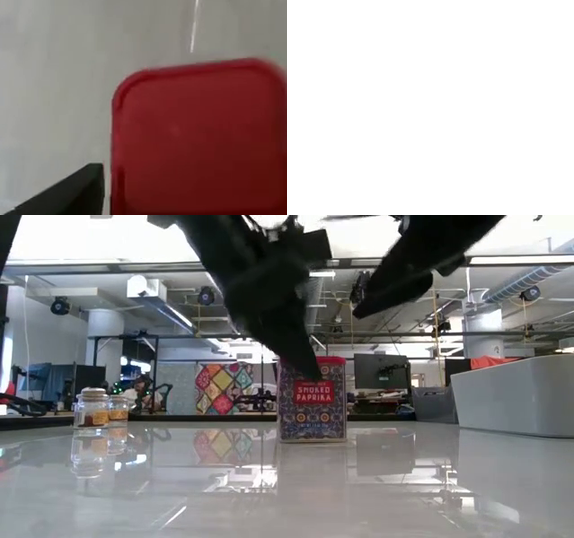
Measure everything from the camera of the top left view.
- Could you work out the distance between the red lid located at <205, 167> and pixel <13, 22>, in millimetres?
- ~173 millimetres
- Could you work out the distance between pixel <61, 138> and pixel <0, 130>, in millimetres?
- ~36 millimetres
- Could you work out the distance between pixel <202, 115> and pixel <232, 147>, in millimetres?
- ~10 millimetres
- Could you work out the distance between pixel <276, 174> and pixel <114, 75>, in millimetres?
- ~123 millimetres
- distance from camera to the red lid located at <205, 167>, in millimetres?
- ~82 millimetres
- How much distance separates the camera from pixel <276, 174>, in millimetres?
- ~78 millimetres
